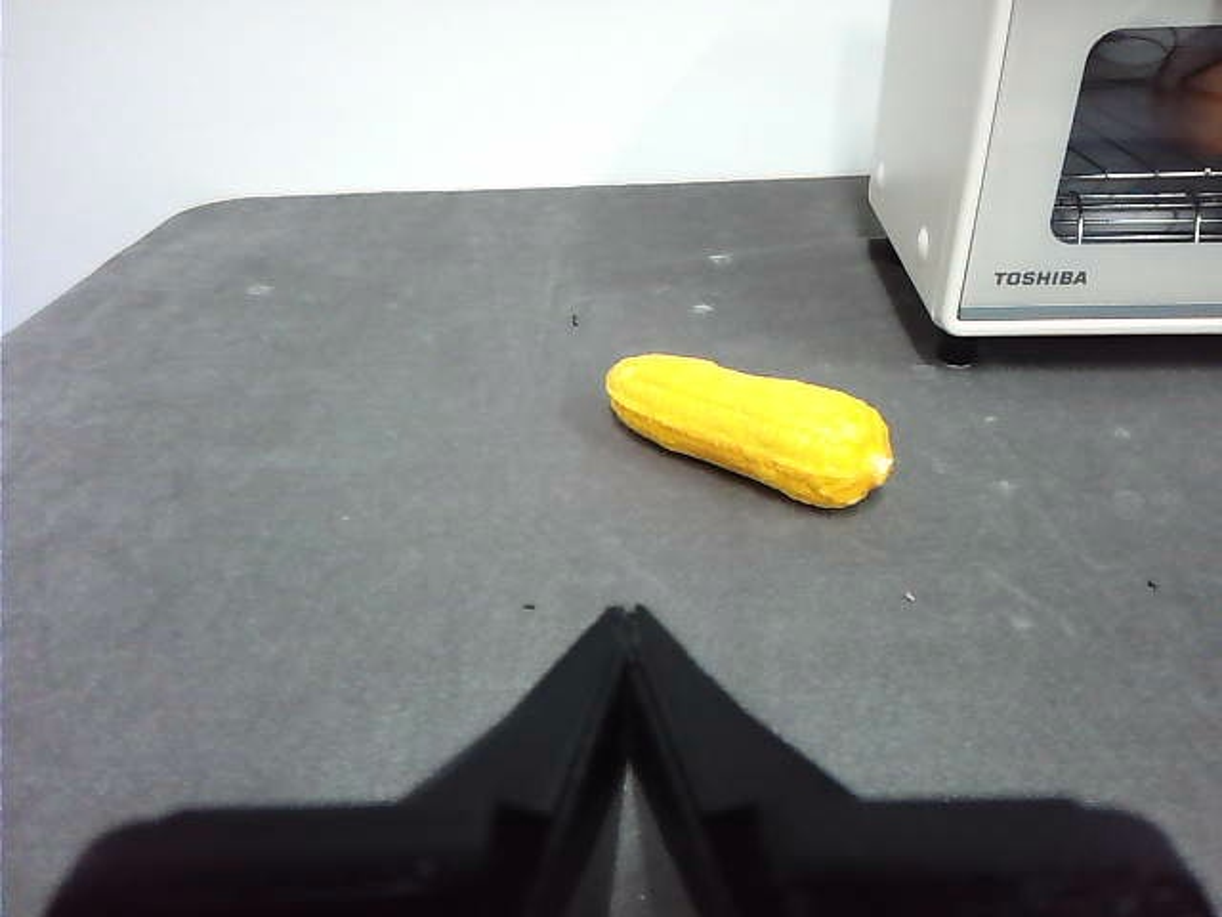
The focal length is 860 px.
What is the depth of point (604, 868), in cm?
9.9
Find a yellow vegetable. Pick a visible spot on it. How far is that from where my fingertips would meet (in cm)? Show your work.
Where the fingertips would meet: pixel (632, 668), depth ≈ 12.3 cm
Yellow vegetable: pixel (749, 426), depth ≈ 34.3 cm
Ahead = object depth - fingertip depth = 34.3 - 12.3 = 22.0 cm
Right of the fingertips ≈ 4.8 cm
Down from the fingertips ≈ -4.3 cm
Straight-line distance = √(ahead² + right² + down²) = √(22.0² + 4.8² + (-4.3)²) = 22.9 cm
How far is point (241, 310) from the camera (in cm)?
55.5
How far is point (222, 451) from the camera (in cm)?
41.0
